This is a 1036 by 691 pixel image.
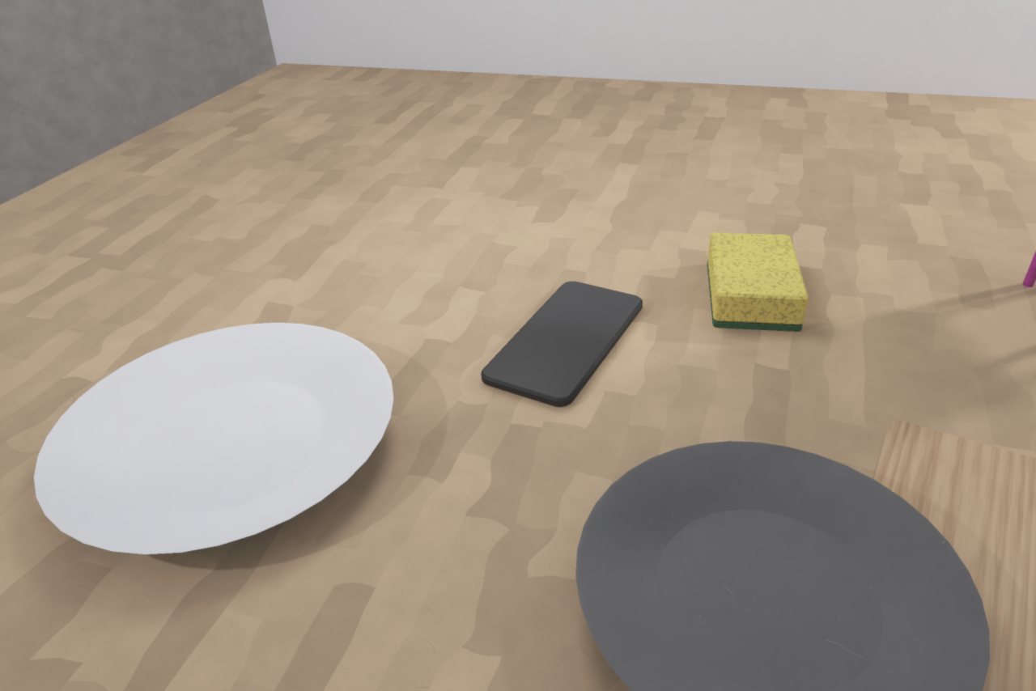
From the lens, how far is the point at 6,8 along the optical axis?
7.760 feet

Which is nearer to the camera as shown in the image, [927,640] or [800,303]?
[927,640]

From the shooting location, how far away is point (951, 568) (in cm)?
39.1

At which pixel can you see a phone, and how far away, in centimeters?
(562,343), 58.8 centimeters

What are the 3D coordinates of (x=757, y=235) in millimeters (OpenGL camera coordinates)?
(211, 97, -665)

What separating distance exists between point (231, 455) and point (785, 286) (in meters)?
0.43

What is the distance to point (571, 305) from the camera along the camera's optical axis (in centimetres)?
63.2

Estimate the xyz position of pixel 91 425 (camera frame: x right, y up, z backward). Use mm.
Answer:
(-293, -55, -519)

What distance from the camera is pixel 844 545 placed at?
422mm

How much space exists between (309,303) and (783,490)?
0.42 meters

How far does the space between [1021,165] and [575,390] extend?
0.64m

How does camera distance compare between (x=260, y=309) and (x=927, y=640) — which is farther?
(x=260, y=309)

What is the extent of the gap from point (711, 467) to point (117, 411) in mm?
410

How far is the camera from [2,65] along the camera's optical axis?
2425mm

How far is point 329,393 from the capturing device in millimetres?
552

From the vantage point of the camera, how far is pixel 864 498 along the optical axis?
43.5 centimetres

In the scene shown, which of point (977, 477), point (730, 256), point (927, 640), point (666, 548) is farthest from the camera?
point (730, 256)

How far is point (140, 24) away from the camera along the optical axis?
102.33 inches
